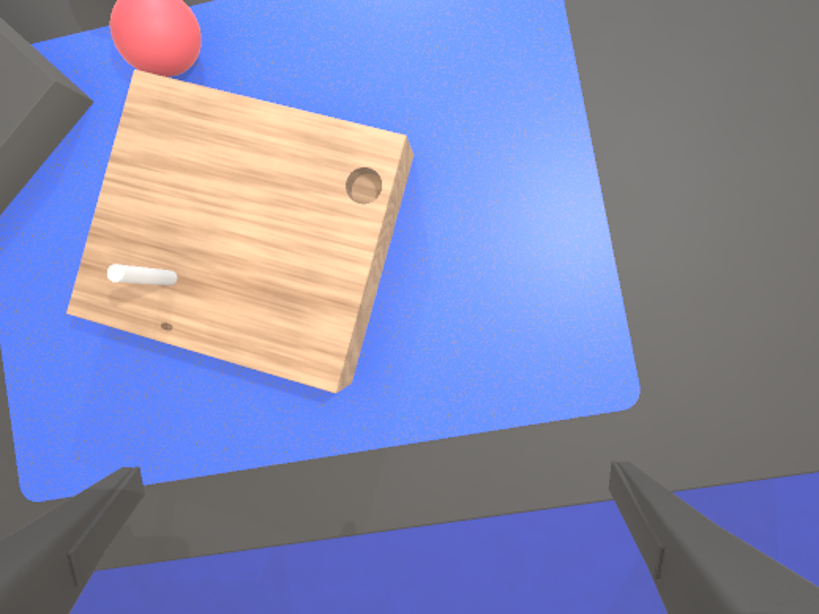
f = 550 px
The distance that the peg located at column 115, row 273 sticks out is 6.4 centimeters.
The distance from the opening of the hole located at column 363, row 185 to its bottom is 2.0 centimeters.
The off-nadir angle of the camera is 7°.
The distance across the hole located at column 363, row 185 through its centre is 2.7 centimeters.
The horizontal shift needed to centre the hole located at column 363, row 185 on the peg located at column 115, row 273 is 16.3 centimeters.
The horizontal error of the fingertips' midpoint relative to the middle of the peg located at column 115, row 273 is 21.5 centimeters.
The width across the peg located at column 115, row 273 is 1.1 centimeters.
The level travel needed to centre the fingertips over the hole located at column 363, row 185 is 14.0 centimeters.
